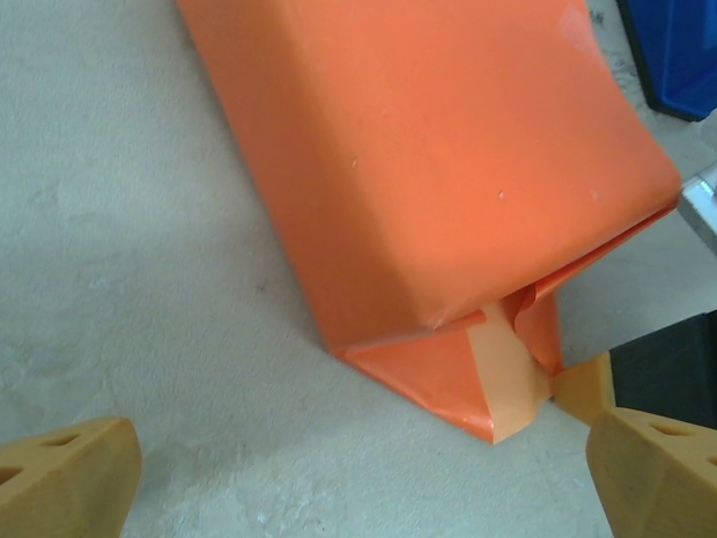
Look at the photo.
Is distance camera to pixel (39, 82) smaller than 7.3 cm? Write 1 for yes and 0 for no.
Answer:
0
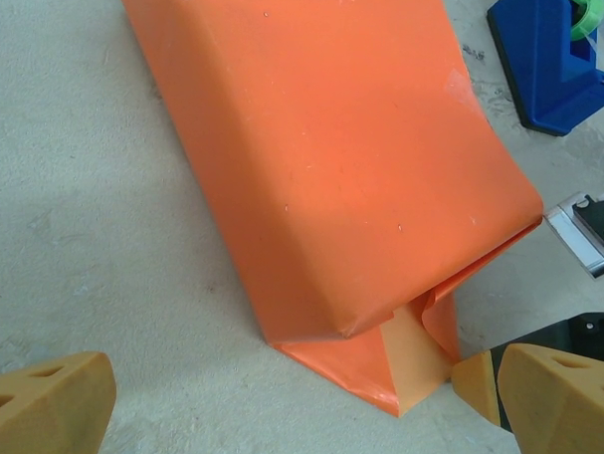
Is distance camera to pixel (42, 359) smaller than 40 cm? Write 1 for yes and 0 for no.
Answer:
1
